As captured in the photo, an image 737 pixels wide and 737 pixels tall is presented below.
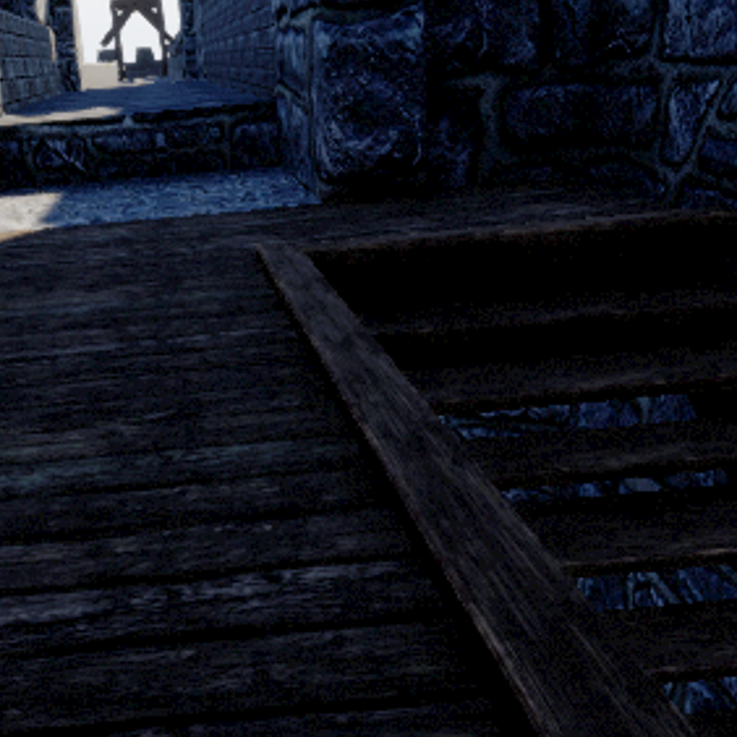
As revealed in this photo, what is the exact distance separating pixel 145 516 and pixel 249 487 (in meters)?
0.24

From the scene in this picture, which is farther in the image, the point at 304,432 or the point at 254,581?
the point at 304,432

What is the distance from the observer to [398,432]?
185cm

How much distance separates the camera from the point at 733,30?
4.42 m

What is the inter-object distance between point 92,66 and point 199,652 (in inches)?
1177

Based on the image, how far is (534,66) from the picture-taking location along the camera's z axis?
5.42 meters

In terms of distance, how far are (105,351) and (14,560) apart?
4.22 ft

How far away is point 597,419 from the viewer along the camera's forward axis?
5629mm

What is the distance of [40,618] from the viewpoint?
127 cm

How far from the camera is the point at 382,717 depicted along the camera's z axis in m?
1.10

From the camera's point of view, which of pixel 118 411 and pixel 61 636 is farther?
pixel 118 411

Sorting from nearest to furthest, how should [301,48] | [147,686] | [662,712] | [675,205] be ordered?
[662,712] → [147,686] → [675,205] → [301,48]

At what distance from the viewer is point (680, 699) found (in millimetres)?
4744

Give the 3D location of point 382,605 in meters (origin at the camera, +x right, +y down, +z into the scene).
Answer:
(0.02, 0.39, 1.35)

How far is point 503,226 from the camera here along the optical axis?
406cm

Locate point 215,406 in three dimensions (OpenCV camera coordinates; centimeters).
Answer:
(-41, 11, 219)

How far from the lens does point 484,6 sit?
5247 mm

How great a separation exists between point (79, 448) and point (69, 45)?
23.2m

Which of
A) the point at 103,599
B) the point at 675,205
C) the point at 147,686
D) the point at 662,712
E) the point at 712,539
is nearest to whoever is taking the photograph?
the point at 662,712

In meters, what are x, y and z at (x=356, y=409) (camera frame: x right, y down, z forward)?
(-0.04, 0.11, 1.98)

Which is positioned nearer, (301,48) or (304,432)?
(304,432)

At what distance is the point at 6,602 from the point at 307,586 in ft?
1.71

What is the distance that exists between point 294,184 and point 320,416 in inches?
170
